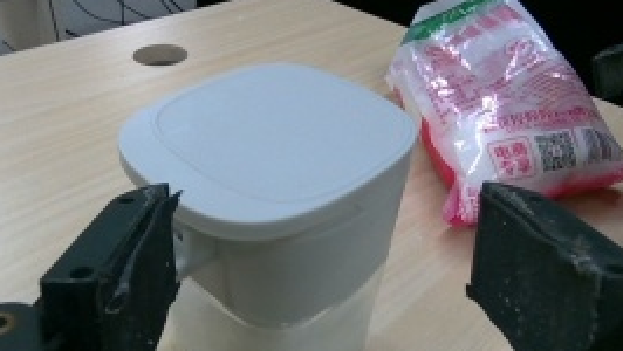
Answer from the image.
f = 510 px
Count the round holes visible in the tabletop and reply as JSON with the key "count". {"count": 1}
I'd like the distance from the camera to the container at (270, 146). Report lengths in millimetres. Approx. 151 millimeters
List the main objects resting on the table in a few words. lidded container, plastic bag
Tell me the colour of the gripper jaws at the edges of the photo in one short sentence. The gripper jaws are black.
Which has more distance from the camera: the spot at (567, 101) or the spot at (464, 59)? The spot at (464, 59)
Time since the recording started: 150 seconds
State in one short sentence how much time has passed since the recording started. 150 seconds have passed since the recording started.
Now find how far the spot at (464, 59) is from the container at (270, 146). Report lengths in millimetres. Approx. 263 millimeters
